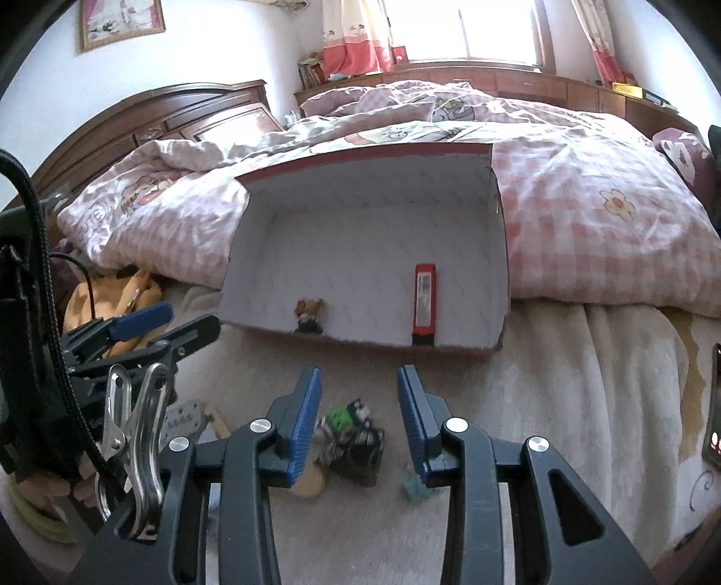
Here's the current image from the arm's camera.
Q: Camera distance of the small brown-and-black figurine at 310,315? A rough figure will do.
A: 273 mm
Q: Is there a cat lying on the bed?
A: No, there is no cat on the bed.
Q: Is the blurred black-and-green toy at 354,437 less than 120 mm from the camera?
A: no
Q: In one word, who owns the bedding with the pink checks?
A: Unknown
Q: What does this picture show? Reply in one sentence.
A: It shows a gripper's dark jaws in front of a bed, where an open box holding a couple of small items lies on its side with other small objects nearby.
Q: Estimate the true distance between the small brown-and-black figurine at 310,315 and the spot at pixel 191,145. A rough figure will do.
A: 753 mm
